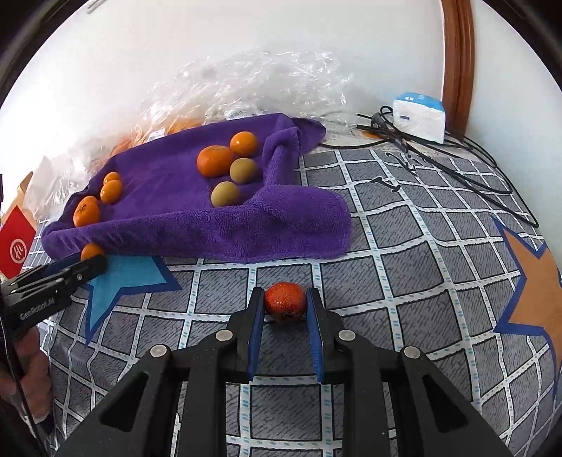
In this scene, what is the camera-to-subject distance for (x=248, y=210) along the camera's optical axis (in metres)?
0.131

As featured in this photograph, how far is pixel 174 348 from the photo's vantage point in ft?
0.361

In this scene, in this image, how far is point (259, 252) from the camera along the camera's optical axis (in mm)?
145

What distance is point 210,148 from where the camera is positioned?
210 mm

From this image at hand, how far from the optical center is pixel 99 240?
15.4 centimetres

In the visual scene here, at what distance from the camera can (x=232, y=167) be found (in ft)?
0.646

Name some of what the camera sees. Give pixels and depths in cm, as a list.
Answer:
- white box (417,116): 24.3 cm
- small red fruit (285,306): 10.8 cm

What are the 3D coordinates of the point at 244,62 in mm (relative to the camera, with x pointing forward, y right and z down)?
(299, -75, -332)

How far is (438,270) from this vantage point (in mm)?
113

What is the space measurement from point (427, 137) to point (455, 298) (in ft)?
0.908

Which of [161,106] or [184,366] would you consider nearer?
[184,366]

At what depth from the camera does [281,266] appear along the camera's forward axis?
5.62 inches

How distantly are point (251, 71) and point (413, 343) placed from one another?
0.432 meters

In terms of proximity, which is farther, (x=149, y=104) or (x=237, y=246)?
(x=149, y=104)

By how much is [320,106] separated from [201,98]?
0.737 ft

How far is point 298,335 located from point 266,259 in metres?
0.056

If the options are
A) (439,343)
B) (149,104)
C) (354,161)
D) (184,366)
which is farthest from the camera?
(149,104)

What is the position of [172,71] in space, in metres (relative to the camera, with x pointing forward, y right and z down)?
(0.310, -0.239, -0.357)
